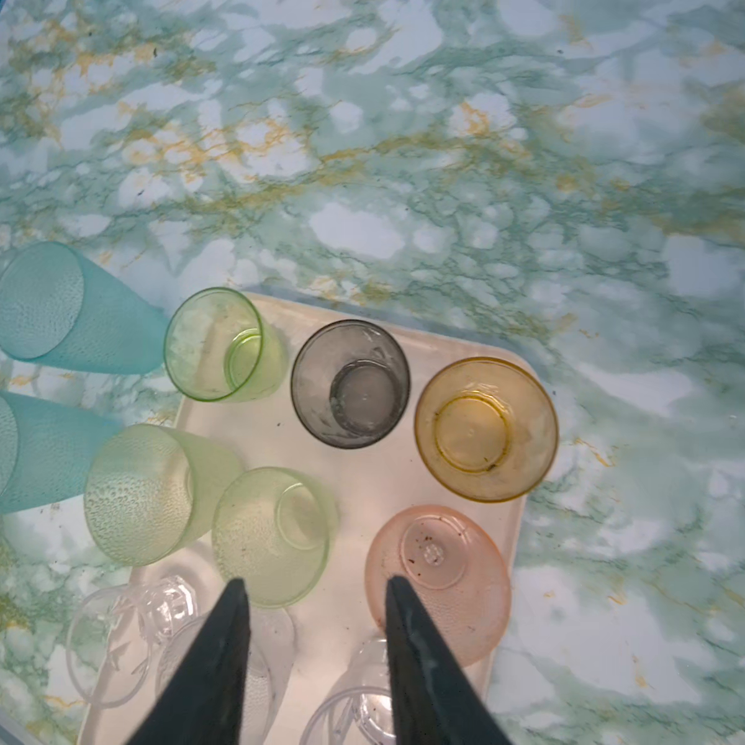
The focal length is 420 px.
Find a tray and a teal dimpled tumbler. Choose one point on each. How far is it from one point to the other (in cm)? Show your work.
Tray: pixel (379, 479), depth ≈ 31.1 cm
Teal dimpled tumbler: pixel (68, 319), depth ≈ 27.2 cm
Gap across the image ≈ 23.5 cm
Depth gap = 31.1 − 27.2 = 3.9 cm
Total distance = √(gap across the image² + depth gap²) = √(23.5² + 3.9²) = 23.8 cm
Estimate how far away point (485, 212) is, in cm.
33.1
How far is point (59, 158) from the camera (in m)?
0.466
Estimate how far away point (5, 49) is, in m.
0.525
